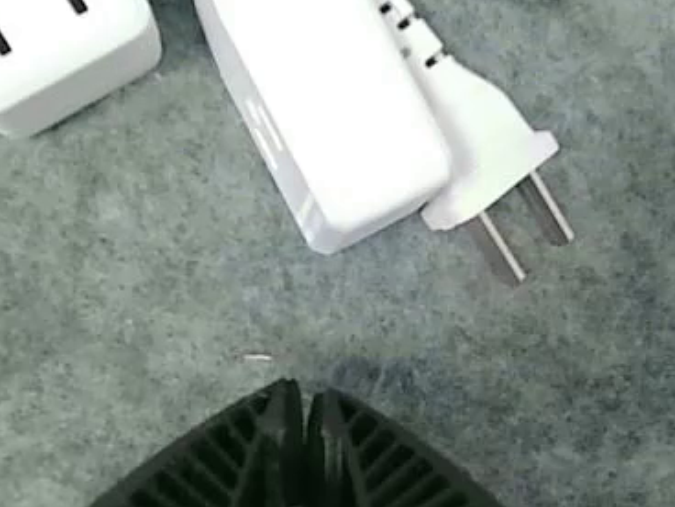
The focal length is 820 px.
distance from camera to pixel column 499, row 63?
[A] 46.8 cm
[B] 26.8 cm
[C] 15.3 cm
C
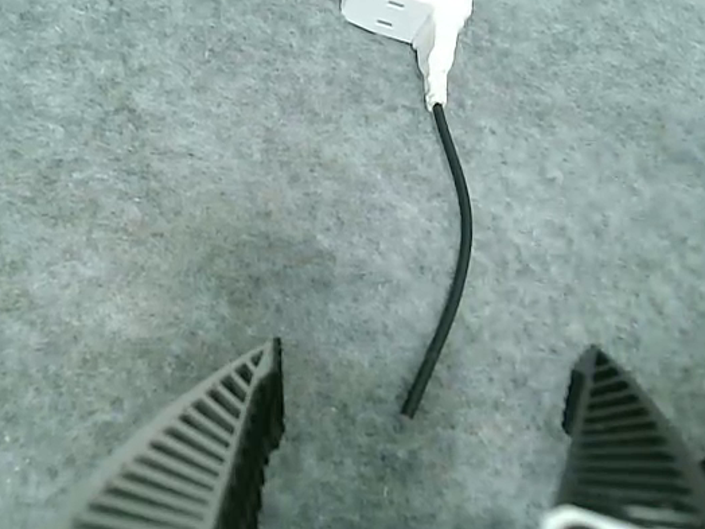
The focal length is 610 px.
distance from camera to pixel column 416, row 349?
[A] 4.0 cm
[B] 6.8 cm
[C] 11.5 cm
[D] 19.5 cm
D
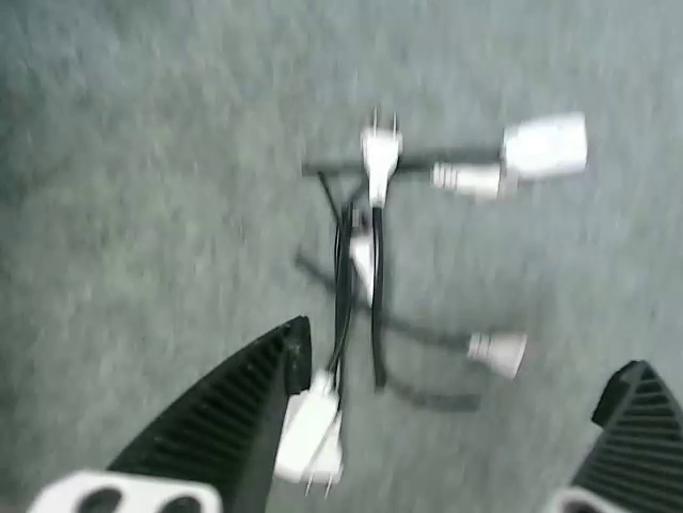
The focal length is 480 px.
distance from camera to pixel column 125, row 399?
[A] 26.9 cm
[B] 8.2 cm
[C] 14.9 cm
A
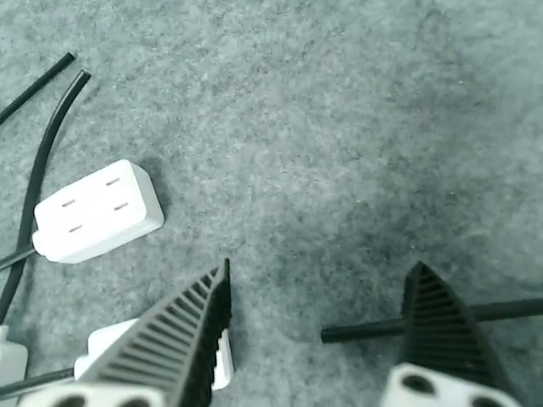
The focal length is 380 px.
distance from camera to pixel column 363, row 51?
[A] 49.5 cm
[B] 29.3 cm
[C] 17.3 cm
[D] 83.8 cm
C
